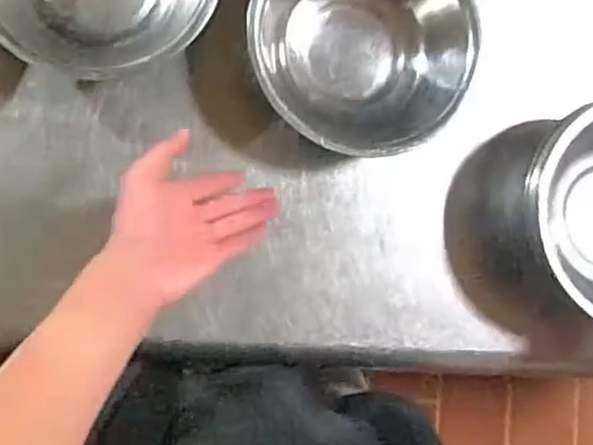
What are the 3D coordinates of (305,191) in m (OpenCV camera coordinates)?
(0.007, -0.028, 0.612)

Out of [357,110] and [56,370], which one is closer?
[56,370]

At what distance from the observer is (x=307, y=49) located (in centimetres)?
59.9

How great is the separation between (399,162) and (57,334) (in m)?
0.327

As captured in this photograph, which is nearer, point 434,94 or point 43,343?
point 43,343

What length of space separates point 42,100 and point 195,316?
0.713 feet

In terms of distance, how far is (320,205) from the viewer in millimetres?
615

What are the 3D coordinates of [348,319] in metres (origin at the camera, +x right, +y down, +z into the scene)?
(0.044, 0.084, 0.619)

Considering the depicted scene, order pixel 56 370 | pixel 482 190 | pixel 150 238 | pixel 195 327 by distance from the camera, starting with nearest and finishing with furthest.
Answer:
pixel 56 370, pixel 150 238, pixel 195 327, pixel 482 190

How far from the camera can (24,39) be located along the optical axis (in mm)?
558

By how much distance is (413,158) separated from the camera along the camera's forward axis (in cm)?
62.7

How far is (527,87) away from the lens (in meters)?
0.726

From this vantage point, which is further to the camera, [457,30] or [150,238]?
[457,30]

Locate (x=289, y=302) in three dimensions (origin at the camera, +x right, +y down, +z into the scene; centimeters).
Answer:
(-0.7, 6.8, 61.0)

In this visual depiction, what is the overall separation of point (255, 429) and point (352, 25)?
34.9 centimetres

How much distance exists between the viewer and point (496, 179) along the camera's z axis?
0.670 meters

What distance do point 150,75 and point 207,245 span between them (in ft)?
0.529

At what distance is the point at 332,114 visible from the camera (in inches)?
24.62

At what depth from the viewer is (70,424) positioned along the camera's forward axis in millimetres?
420

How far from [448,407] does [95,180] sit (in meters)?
0.445

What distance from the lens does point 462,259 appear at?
701 mm

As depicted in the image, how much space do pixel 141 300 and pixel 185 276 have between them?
0.039 metres

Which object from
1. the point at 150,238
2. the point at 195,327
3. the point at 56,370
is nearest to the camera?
the point at 56,370
